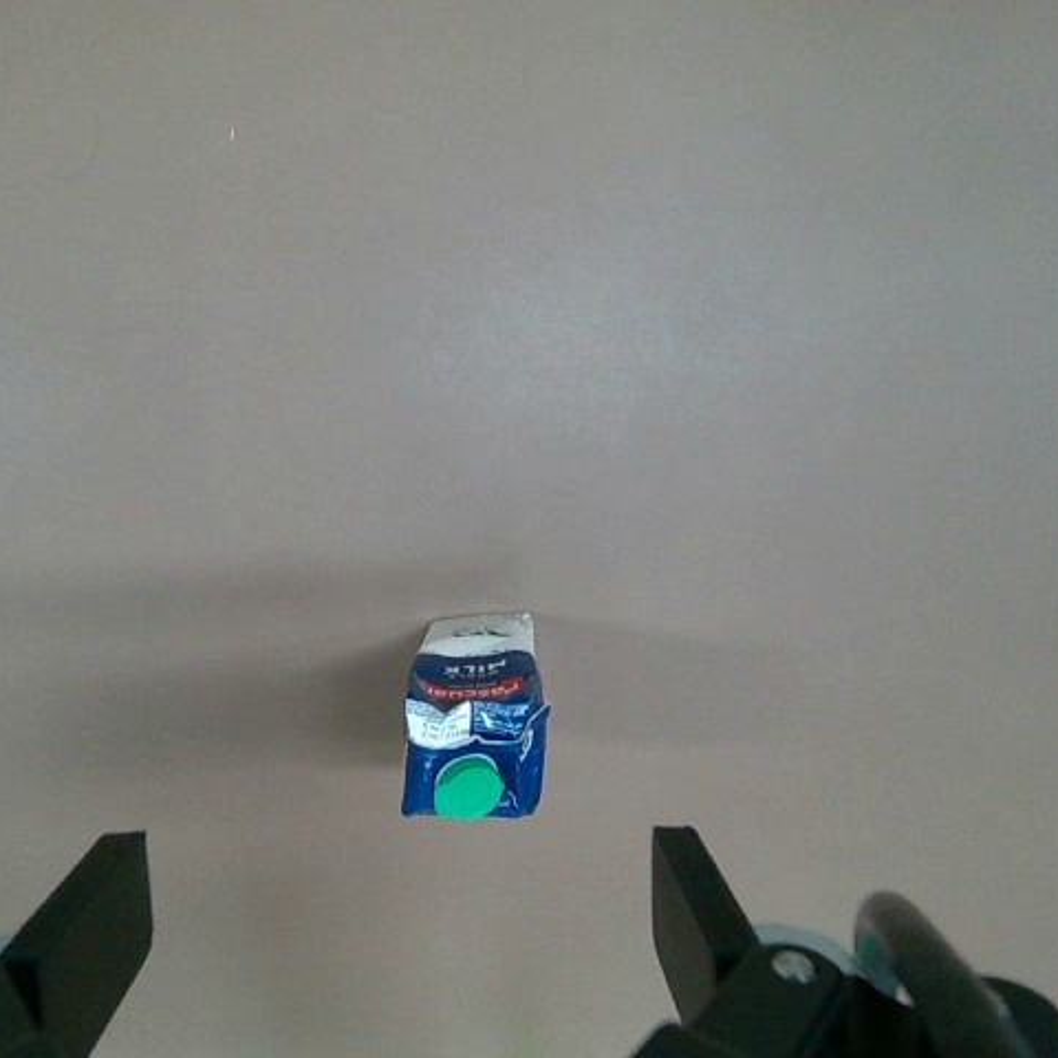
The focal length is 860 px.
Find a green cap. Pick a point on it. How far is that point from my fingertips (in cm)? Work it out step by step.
Where the fingertips would meet: at (400, 843), depth ≈ 16.4 cm
Green cap: at (468, 792), depth ≈ 41.7 cm
Forward = object depth − fingertip depth = 41.7 − 16.4 = 25.3 cm
Right of the fingertips ≈ 1.6 cm
Down from the fingertips ≈ 6.7 cm
Distance = √(forward² + right² + down²) = √(25.3² + 1.6² + 6.7²) = 26.2 cm
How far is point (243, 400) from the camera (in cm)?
59.9
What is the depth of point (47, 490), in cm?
60.8
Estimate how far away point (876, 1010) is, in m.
0.103
